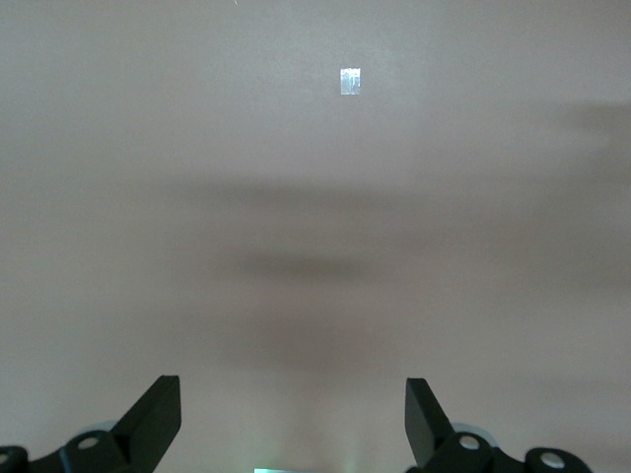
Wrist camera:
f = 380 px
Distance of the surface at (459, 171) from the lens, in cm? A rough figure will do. 50 centimeters
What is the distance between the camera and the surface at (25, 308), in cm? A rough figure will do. 57 centimeters
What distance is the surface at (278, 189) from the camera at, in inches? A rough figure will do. 20 inches
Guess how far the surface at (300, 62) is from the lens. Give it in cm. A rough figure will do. 46 centimeters
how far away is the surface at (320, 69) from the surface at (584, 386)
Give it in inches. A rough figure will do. 25 inches
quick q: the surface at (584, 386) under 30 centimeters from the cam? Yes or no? No
